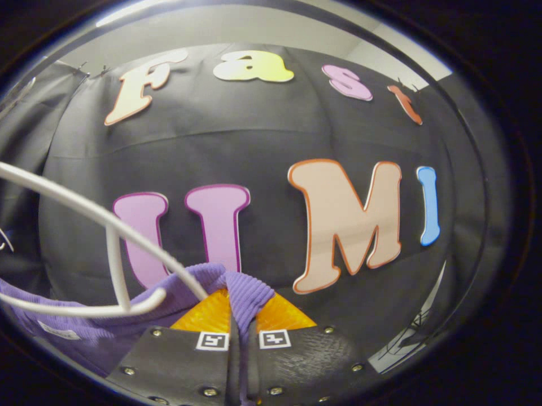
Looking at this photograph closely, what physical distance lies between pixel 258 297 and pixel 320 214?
261 millimetres

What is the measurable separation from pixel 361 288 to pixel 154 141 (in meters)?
0.63

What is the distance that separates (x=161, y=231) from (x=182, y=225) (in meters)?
0.05

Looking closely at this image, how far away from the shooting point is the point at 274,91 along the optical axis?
1.272 feet

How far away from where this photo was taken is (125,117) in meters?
0.31

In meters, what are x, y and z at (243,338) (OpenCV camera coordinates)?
(-0.011, 0.083, 0.071)

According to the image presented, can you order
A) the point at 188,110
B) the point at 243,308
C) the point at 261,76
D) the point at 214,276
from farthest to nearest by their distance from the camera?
1. the point at 261,76
2. the point at 188,110
3. the point at 214,276
4. the point at 243,308

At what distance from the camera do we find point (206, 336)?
0.06 m

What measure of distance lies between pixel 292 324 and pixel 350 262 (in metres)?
0.34

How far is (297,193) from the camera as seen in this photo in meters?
0.35

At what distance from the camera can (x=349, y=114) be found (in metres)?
0.42

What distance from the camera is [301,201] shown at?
0.35 m

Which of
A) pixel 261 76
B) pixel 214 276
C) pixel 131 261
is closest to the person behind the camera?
pixel 214 276

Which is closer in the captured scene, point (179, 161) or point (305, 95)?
point (179, 161)

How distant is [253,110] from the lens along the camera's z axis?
0.36m

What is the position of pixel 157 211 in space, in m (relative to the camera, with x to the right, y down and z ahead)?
(-0.222, 0.019, 0.307)

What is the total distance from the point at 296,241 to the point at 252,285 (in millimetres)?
232

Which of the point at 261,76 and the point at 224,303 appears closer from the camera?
the point at 224,303

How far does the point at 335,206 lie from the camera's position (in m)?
0.35

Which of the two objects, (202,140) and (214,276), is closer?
(214,276)

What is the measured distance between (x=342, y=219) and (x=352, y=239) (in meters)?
0.06

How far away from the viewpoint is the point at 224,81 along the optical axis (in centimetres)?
36.9

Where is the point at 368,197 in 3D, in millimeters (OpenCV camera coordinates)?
(229, -17, 376)
